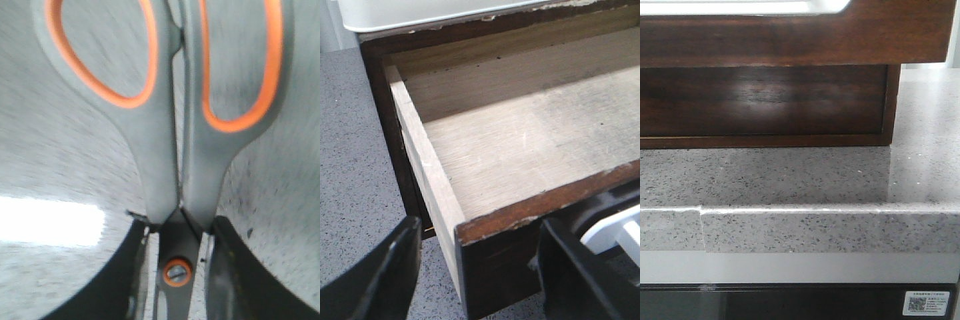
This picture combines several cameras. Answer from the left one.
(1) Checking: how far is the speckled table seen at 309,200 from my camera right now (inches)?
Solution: 9.7 in
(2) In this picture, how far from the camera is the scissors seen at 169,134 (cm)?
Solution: 9.3 cm
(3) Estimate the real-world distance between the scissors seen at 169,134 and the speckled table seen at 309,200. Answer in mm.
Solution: 195 mm
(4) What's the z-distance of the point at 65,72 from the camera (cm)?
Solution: 8.4 cm
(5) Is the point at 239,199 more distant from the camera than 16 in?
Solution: no
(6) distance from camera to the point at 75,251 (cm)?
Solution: 24.7 cm
